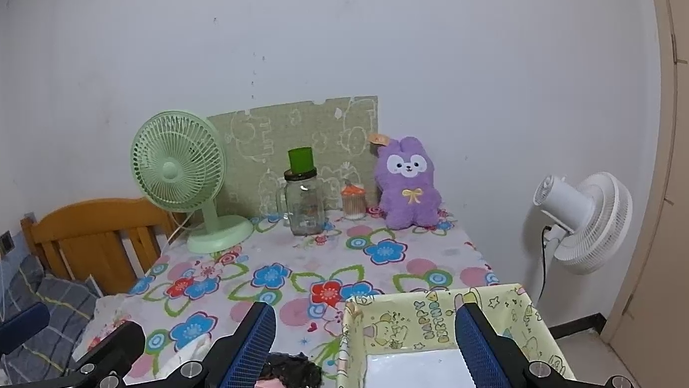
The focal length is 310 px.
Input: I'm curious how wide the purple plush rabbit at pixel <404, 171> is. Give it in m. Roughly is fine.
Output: roughly 0.12 metres
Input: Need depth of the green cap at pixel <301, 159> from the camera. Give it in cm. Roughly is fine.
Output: roughly 61 centimetres
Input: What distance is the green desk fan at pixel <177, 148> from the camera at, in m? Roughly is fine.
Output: roughly 0.48 metres
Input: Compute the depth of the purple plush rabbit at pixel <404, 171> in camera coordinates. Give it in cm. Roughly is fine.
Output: roughly 66 centimetres
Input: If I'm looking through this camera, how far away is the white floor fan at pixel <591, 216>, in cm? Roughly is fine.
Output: roughly 62 centimetres
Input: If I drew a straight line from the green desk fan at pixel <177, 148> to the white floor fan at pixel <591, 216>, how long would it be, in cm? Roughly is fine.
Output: roughly 94 centimetres
